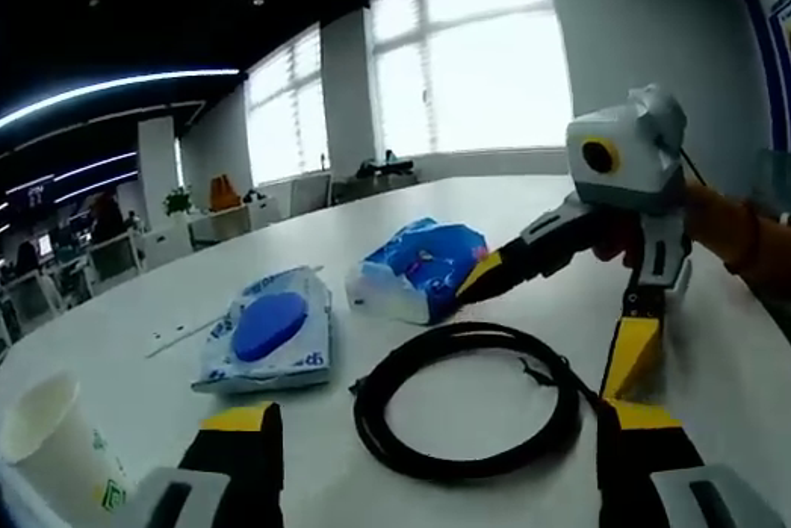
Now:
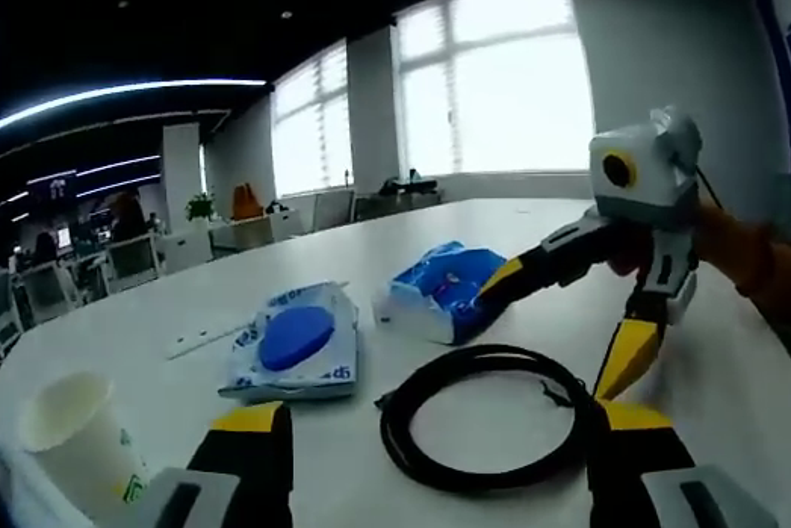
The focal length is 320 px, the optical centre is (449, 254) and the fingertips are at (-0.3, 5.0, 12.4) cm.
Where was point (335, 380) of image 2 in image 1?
[307, 367]
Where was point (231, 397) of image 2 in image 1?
[206, 392]
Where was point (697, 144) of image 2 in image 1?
[682, 125]
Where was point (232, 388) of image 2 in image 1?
[205, 381]
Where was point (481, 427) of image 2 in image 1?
[459, 410]
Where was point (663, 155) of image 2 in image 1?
[646, 137]
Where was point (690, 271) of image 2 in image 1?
[685, 258]
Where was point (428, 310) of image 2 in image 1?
[402, 290]
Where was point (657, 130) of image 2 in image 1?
[638, 111]
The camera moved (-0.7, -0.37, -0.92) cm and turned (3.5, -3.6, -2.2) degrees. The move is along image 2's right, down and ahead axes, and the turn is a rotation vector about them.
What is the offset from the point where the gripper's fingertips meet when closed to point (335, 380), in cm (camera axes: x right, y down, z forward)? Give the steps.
Match in image 1: (307, 367)
Lens distortion: too large to triangulate
Depth by eye ≈ 20.5 cm
Right of the camera ≈ -8.2 cm
Down from the camera ≈ 9.0 cm
Offset = (right, down, depth) - fingertips = (-8.2, 9.0, 20.5) - (-0.3, 5.0, 12.4) = (-7.9, 4.0, 8.1) cm
Between the fingers? no
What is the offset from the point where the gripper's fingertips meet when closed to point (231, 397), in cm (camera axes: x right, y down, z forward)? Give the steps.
Match in image 1: (206, 392)
Lens distortion: too large to triangulate
Depth by eye ≈ 17.4 cm
Right of the camera ≈ -15.9 cm
Down from the camera ≈ 10.3 cm
Offset = (right, down, depth) - fingertips = (-15.9, 10.3, 17.4) - (-0.3, 5.0, 12.4) = (-15.6, 5.3, 5.0) cm
Between the fingers? no
